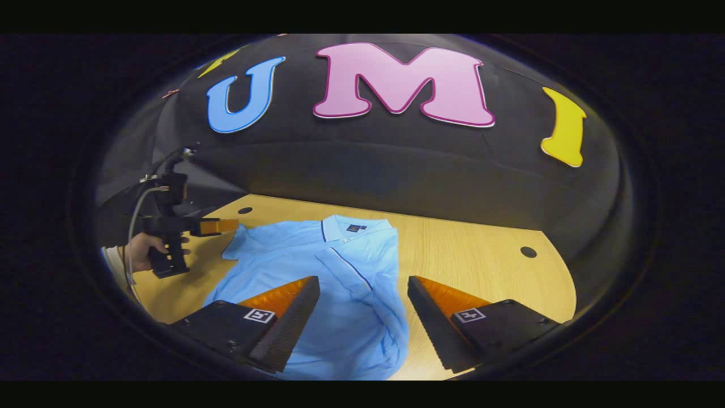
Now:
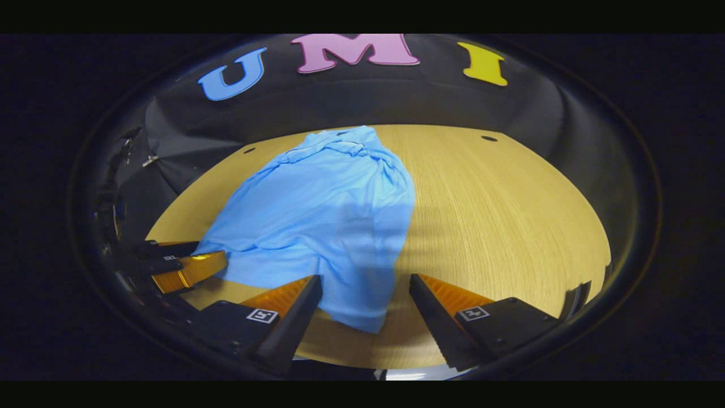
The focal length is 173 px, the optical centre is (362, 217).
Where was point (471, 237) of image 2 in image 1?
out of view
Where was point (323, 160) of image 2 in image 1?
hidden
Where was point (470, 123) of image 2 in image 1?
[513, 222]
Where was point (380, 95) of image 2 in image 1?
[418, 178]
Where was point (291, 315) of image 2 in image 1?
on the gripper
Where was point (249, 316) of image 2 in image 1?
on the gripper
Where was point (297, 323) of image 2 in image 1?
on the gripper
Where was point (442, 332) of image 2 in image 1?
on the gripper
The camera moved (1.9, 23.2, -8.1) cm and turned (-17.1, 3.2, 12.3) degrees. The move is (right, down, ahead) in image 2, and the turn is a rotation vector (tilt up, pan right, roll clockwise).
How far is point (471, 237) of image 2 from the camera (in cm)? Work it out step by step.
Match in image 1: out of view, so can't triangulate
Depth ≈ 18.1 cm
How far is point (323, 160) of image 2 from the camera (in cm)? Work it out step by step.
Match in image 1: hidden, so can't triangulate
Depth ≈ 37.1 cm
